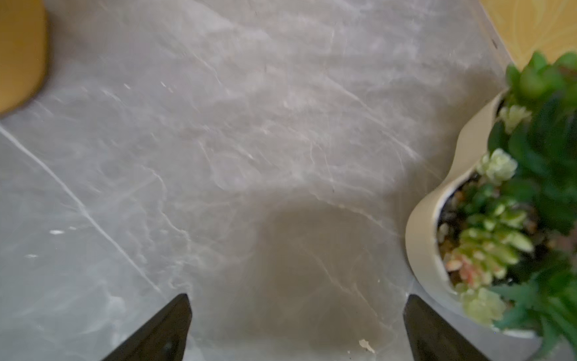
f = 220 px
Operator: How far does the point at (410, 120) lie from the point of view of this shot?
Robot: 19.7 cm
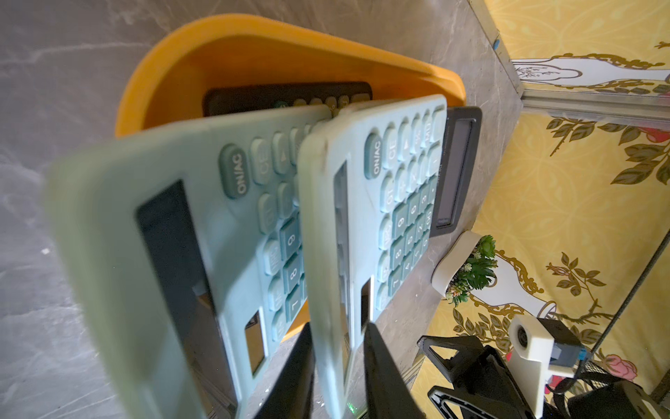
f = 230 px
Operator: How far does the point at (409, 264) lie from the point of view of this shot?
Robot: 16.4 cm
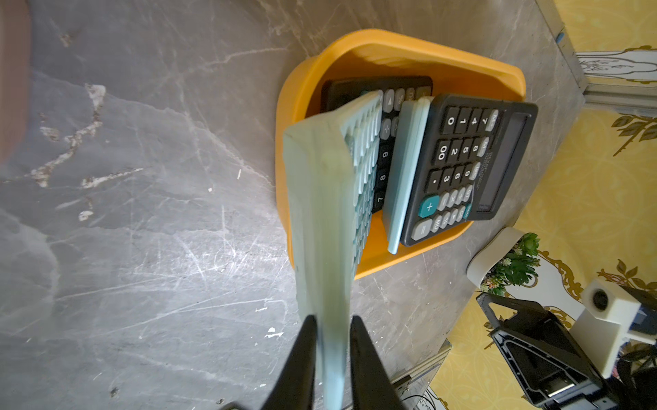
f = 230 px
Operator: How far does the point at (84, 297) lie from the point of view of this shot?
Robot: 15.5 cm
